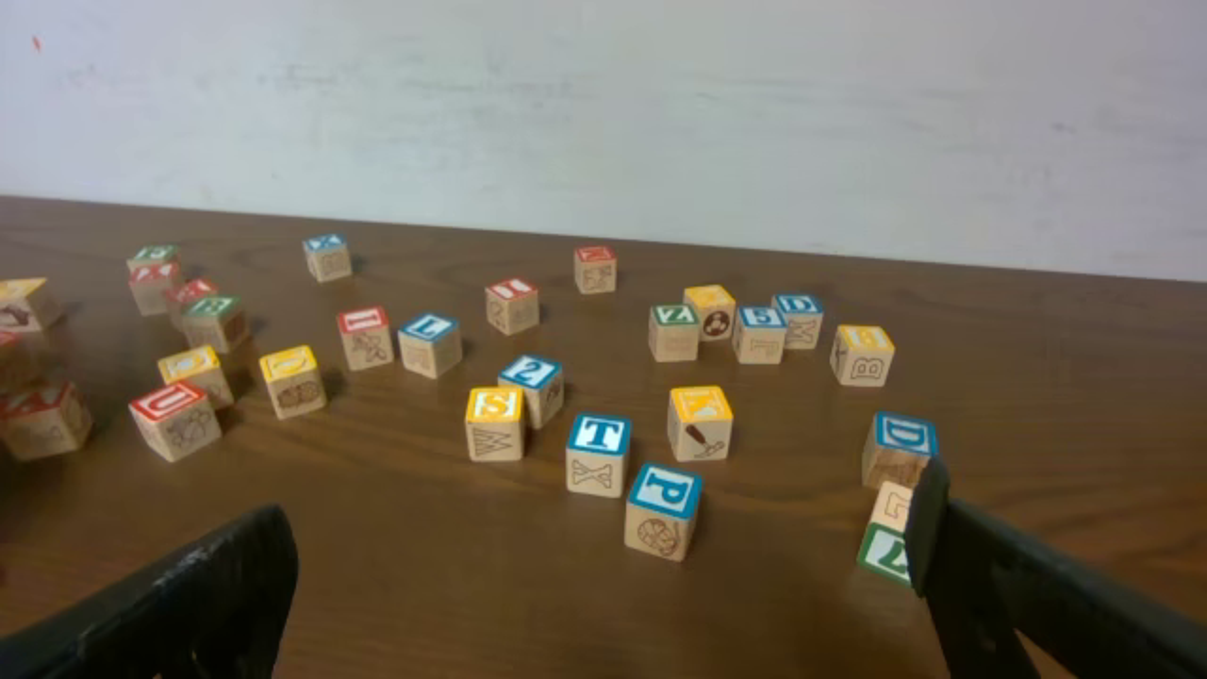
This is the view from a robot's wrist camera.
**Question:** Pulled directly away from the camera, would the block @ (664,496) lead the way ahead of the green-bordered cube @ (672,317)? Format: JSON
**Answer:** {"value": "no"}

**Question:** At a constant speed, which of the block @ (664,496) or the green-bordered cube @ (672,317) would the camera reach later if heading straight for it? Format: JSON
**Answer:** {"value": "the green-bordered cube"}

